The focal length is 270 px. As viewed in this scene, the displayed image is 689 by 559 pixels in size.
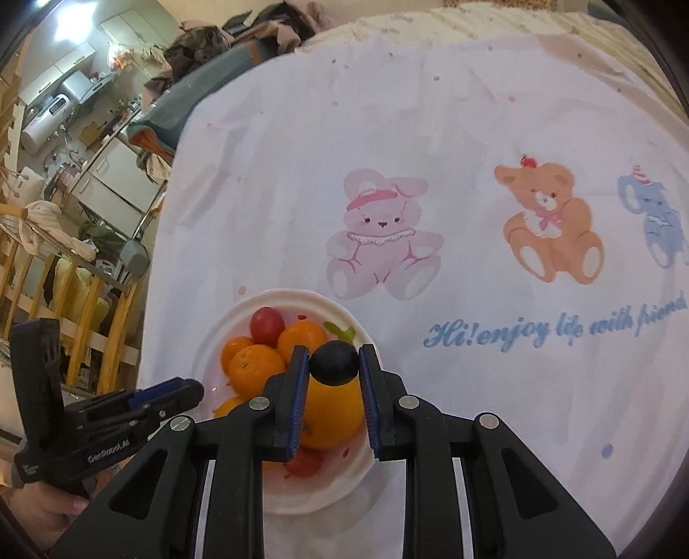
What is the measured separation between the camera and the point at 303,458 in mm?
160

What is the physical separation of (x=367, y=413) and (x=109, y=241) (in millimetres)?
2381

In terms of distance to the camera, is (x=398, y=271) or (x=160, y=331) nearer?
(x=398, y=271)

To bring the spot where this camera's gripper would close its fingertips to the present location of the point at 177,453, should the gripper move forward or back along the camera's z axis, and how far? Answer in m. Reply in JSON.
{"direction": "back", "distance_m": 0.077}

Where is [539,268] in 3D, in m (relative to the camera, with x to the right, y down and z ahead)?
(0.160, -0.013, 0.161)

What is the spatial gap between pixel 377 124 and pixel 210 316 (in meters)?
0.32

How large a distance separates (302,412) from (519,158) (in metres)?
0.29

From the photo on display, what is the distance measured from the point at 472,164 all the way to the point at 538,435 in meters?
0.25

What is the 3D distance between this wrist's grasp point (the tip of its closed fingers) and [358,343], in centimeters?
6.6

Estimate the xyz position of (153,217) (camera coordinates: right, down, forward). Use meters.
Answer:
(-1.596, -0.604, 1.900)

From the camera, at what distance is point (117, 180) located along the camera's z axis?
1621mm

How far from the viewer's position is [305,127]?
35.1cm

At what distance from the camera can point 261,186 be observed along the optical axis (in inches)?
13.21

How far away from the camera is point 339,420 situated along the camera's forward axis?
0.15 meters

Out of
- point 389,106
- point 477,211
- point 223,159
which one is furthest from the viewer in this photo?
point 223,159

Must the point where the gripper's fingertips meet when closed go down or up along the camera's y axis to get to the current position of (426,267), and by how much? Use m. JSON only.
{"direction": "up", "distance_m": 0.051}

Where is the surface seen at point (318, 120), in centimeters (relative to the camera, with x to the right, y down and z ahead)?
(-2.5, -25.1, 34.6)

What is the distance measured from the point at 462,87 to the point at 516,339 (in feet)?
1.17

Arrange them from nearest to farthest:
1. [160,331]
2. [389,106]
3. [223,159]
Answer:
[160,331] → [389,106] → [223,159]

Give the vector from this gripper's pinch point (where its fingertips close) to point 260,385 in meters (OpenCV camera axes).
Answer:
(-0.053, 0.033, 0.043)

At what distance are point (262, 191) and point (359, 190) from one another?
0.14 meters

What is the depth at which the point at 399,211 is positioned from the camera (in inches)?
9.46

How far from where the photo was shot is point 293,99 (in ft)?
1.34

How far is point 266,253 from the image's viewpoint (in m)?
0.28

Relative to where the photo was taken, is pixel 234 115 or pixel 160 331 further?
pixel 234 115

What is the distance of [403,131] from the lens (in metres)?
0.28

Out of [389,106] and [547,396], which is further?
[389,106]
